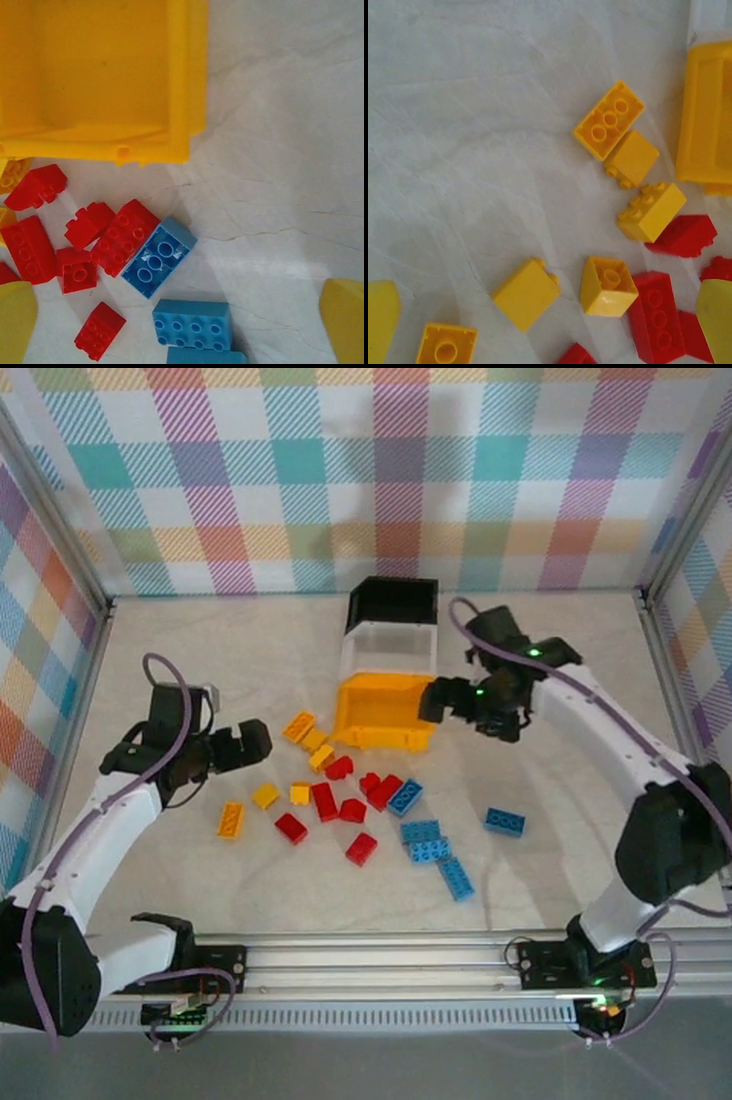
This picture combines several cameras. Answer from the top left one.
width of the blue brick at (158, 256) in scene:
0.031 m
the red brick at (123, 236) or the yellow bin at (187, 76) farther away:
The red brick
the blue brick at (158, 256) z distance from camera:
0.233 m
